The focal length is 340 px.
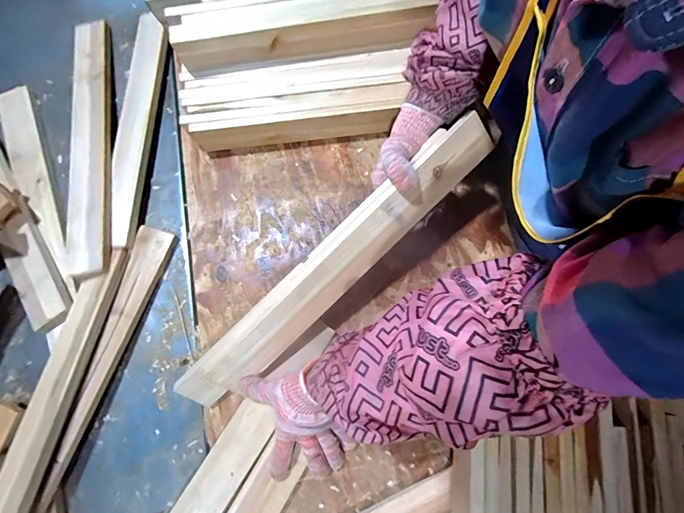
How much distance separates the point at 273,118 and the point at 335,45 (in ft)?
0.49

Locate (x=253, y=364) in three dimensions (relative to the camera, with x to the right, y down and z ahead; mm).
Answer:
(-118, 144, 457)

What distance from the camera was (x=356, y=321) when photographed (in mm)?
511

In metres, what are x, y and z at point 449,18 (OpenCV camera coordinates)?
(0.114, -0.253, 0.365)

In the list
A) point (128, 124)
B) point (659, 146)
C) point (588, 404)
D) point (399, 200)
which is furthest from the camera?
point (128, 124)

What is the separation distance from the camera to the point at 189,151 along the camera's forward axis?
56.1cm

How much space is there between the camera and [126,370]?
50.9 centimetres

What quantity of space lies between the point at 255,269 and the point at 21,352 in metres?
0.38

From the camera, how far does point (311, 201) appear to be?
55.2cm

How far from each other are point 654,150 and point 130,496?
0.66 metres

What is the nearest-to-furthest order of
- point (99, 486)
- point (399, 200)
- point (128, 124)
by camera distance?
point (399, 200) → point (99, 486) → point (128, 124)

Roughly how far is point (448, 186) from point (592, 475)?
0.35 metres

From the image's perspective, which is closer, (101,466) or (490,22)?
(490,22)

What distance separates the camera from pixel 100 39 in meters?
0.62

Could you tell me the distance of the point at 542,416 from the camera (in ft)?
0.67

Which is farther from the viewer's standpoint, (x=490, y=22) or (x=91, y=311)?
(x=91, y=311)

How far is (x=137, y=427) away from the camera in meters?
0.49

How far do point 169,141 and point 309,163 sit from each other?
25.2cm

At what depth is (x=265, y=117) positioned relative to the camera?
0.52m

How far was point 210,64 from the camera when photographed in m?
0.52

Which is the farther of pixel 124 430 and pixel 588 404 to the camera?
pixel 124 430

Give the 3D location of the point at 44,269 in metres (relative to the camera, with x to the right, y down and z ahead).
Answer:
(-0.442, 0.019, 0.511)

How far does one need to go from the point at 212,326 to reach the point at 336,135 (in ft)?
1.17
